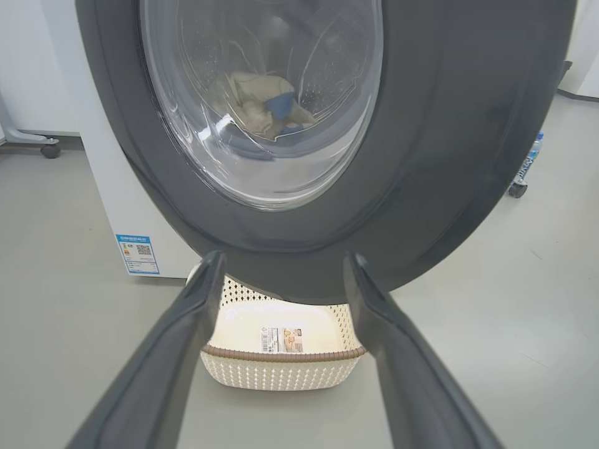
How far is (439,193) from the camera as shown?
20.1 cm

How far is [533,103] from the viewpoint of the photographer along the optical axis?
0.495 feet

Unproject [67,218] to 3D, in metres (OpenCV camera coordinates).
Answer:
(-0.660, -0.016, 0.816)

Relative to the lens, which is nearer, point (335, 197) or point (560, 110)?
point (335, 197)

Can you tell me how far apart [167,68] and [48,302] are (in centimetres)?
54.9

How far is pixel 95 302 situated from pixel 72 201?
1.492ft

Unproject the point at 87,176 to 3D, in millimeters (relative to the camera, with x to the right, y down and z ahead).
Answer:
(-736, -168, 999)

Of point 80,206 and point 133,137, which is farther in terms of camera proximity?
point 80,206

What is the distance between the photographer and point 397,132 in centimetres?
21.0

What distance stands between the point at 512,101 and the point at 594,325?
0.81 metres

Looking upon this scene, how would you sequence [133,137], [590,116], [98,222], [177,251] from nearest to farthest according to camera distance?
[133,137]
[177,251]
[98,222]
[590,116]

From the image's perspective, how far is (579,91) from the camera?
8.858 ft

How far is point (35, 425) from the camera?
42.4 centimetres

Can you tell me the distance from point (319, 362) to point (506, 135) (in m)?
0.34

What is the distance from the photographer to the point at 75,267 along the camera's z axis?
0.68 metres

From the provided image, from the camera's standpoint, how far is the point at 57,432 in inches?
16.56

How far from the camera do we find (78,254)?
708mm
